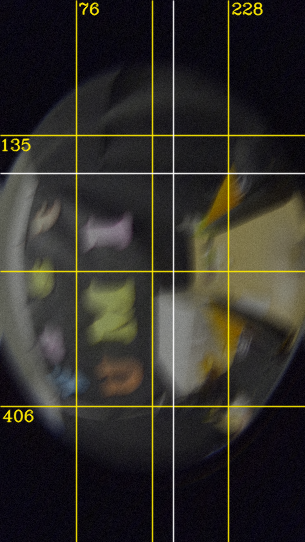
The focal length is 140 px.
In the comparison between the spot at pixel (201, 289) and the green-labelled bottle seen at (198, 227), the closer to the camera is the green-labelled bottle seen at (198, 227).
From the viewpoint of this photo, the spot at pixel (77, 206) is 0.62 m away.
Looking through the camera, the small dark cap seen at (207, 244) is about 0.62 m away.
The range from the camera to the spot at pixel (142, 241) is 0.77 m.
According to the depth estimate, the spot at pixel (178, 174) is 0.80 m from the camera.
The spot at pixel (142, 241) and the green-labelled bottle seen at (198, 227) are 0.40 m apart.
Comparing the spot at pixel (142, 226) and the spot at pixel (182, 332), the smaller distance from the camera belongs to the spot at pixel (182, 332).
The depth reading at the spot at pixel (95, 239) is 0.69 m.
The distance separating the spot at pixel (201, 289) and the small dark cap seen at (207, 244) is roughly 0.24 m.
